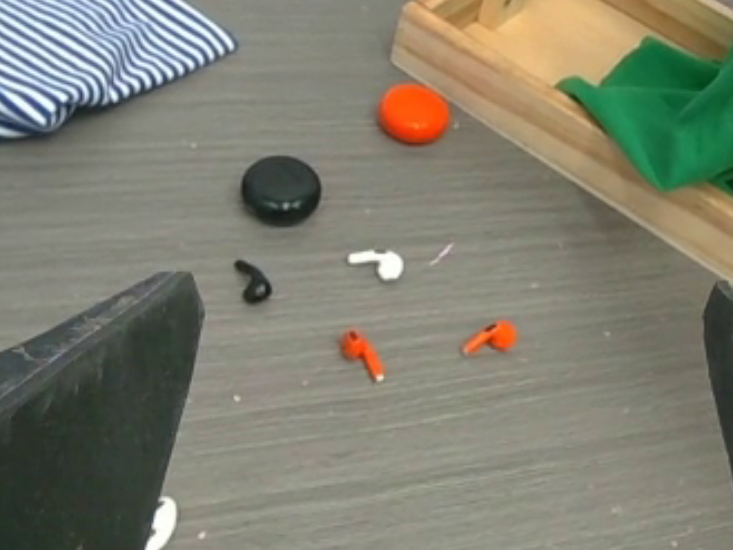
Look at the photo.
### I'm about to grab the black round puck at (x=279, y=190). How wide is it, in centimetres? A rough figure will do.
roughly 5 cm

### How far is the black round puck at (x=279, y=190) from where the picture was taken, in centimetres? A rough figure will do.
53 cm from the camera.

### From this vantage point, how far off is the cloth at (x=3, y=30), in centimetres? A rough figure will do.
Estimated at 56 cm.

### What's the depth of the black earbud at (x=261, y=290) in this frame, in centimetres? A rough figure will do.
The black earbud at (x=261, y=290) sits about 49 cm away.

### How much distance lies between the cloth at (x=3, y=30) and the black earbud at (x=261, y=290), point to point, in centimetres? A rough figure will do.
Estimated: 25 cm.

